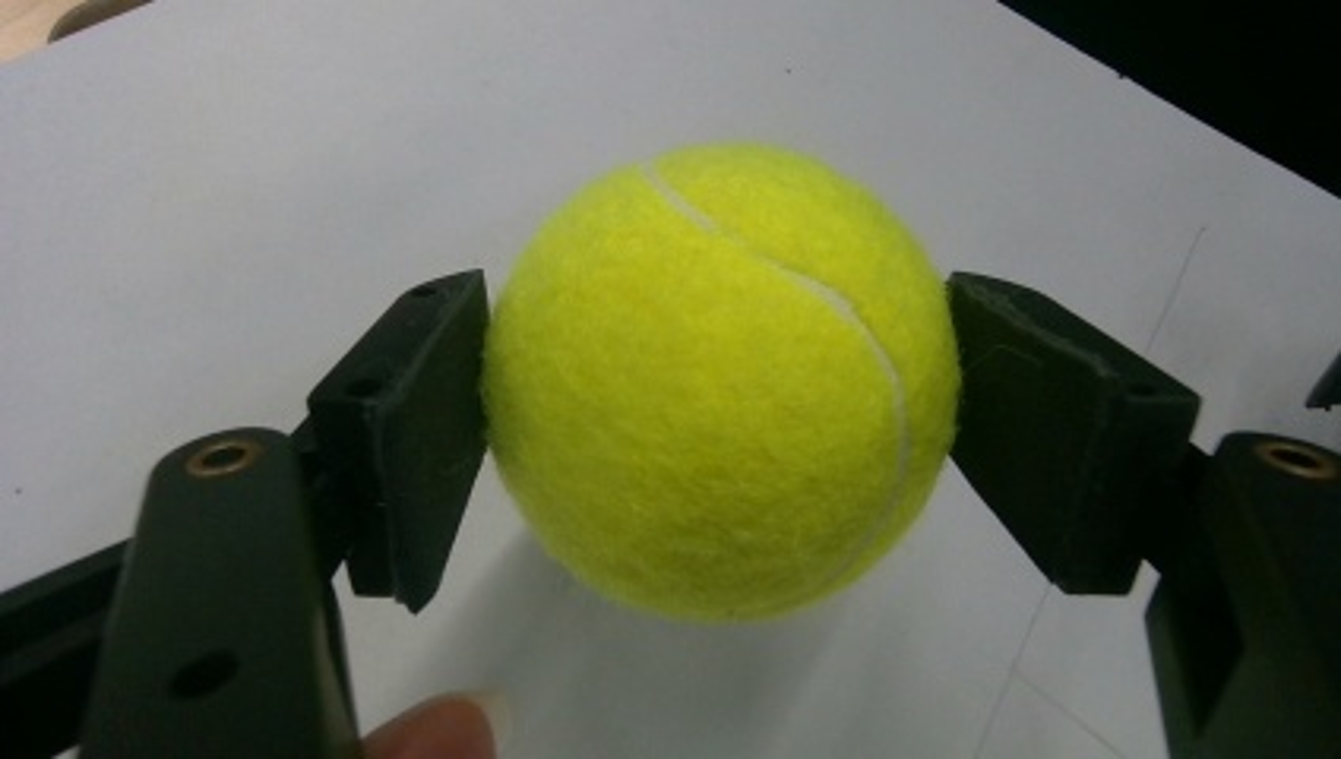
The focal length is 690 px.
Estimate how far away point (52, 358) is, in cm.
15.1
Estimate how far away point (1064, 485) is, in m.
0.082
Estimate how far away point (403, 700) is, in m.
0.131
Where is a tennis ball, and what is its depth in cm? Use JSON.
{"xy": [722, 377], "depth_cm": 8.1}
